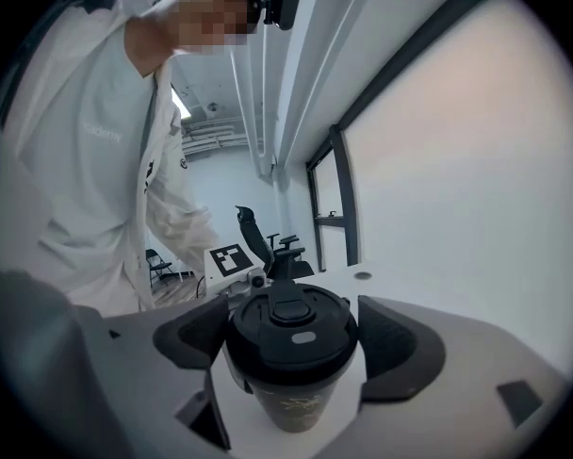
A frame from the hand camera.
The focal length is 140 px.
Depth-wise, the spot at pixel (x=385, y=268) or the spot at pixel (x=271, y=164): which comes first?

spot at pixel (x=385, y=268)

Depth-wise, the spot at pixel (x=320, y=172) or the spot at pixel (x=371, y=242): which comes first?

spot at pixel (x=371, y=242)

Depth-wise, the spot at pixel (x=272, y=116) or the spot at pixel (x=220, y=167): which comes first?

spot at pixel (x=272, y=116)

Work out how far the spot at pixel (x=321, y=242) is from the camera's viewpoint. Answer in feet.

6.9

